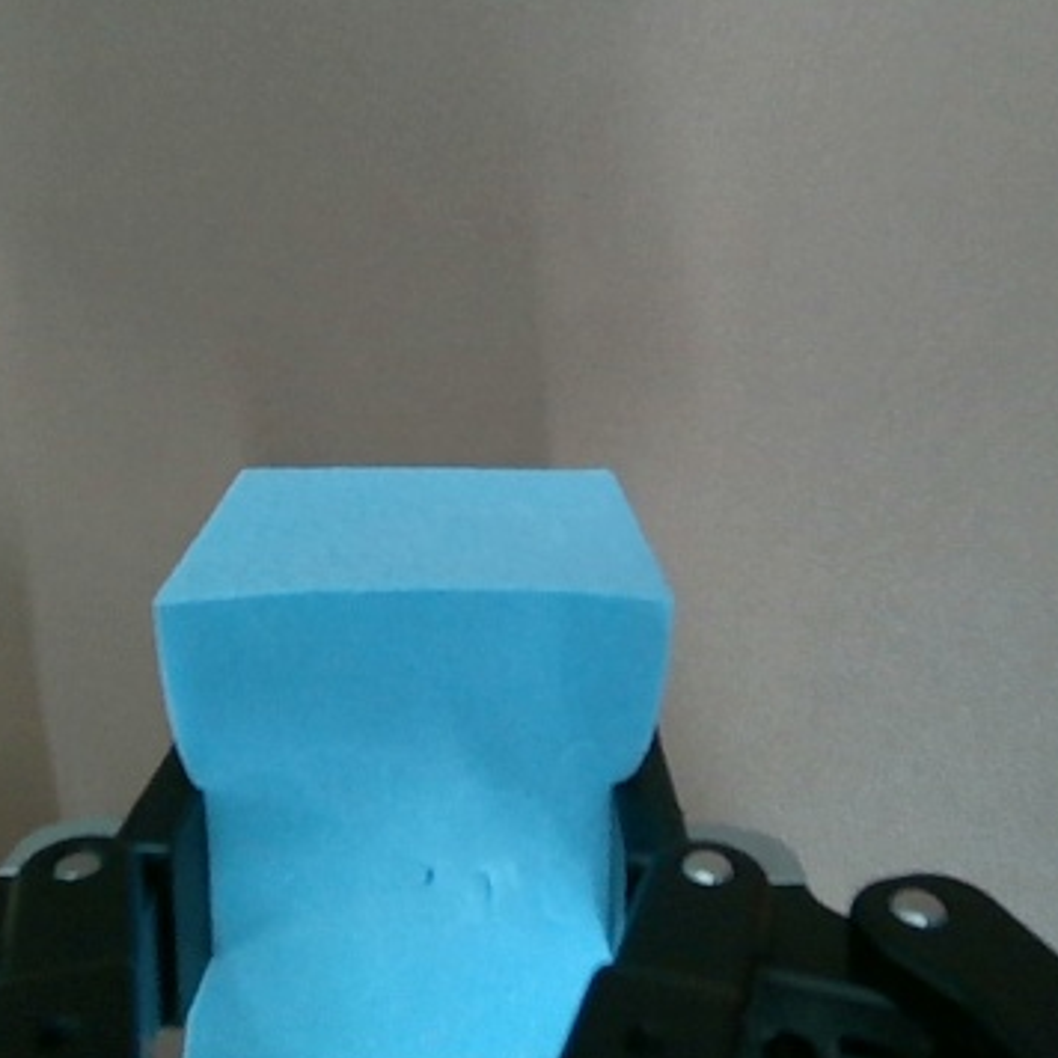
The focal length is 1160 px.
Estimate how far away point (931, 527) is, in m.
0.24
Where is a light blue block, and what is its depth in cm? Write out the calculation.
Location: (414, 661)
Edge pixels: (191, 772), (628, 772)
Apparent span = 628 - 191 = 437 px
Physical span ≈ 5.1 cm
Distance from the camera = focal length × physical span / apparent span = 1160 × 5.1 / 437 = 13.5 cm
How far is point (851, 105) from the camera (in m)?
0.24
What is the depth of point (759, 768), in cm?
24.9
